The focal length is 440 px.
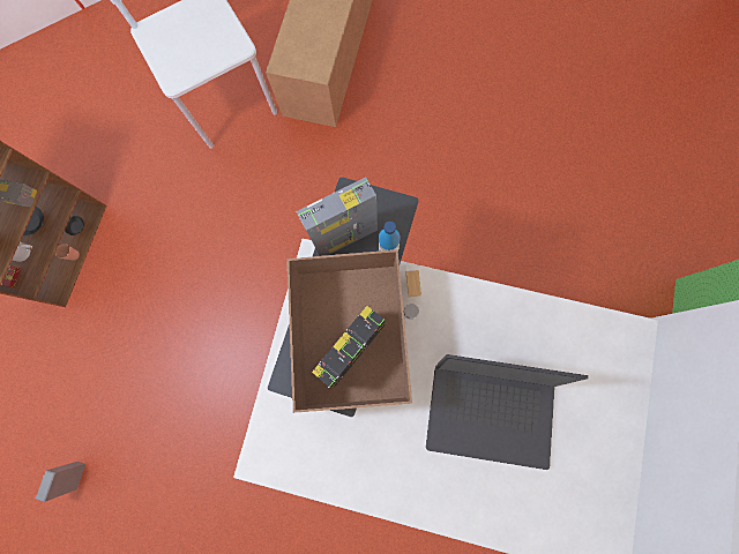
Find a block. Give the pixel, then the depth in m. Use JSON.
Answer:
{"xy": [413, 283], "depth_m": 1.318}

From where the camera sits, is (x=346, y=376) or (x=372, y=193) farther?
(x=346, y=376)

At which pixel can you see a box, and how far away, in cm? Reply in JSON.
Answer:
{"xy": [341, 217], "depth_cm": 112.8}

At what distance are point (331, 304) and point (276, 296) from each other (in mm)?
883

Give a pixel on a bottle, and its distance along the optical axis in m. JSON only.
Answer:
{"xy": [389, 238], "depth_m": 1.183}

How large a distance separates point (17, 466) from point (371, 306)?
6.259ft

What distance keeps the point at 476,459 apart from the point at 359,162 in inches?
61.63

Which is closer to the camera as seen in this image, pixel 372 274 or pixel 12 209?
pixel 372 274

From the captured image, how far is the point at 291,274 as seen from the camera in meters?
1.212

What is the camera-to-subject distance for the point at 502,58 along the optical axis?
2393 millimetres

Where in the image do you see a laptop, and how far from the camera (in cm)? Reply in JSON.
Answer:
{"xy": [494, 410], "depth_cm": 124.6}

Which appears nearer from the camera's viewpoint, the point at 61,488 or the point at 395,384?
the point at 395,384

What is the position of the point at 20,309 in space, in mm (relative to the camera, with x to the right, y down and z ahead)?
(-1711, 161, 2166)

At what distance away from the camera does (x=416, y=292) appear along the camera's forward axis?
1.312m

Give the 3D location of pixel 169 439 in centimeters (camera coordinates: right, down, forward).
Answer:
(-91.5, 74.1, 201.8)

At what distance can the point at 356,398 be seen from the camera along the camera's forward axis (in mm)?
1270

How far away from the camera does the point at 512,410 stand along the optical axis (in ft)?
4.088

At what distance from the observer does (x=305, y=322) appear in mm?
1321

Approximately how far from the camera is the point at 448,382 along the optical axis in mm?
1266

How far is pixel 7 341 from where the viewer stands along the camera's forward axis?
7.002 feet

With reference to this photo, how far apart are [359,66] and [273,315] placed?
1.423 m
